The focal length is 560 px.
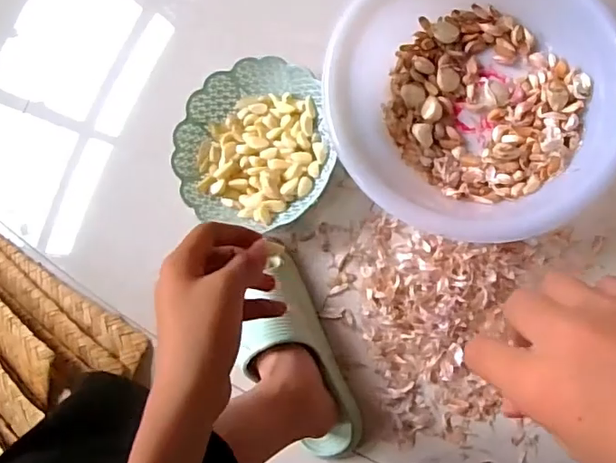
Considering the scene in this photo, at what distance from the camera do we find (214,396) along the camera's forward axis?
282 millimetres

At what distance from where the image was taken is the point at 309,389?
0.574 metres

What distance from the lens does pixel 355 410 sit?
24.26 inches

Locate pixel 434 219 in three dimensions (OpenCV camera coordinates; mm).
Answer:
(138, -13, 595)

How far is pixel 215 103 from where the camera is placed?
0.687 m

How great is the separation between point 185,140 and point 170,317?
42.9 centimetres

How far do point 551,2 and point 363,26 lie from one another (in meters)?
0.212

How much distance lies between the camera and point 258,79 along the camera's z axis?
0.670 metres

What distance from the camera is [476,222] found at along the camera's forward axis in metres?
0.593

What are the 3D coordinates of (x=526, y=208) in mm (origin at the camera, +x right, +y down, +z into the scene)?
(237, -27, 573)

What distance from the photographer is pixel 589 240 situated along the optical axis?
57.9 cm

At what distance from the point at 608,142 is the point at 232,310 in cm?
44.3

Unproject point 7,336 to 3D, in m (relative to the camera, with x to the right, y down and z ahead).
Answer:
(-0.425, 0.130, 0.677)

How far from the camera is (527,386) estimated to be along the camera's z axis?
0.589 feet

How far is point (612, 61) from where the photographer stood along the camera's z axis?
51.7 centimetres
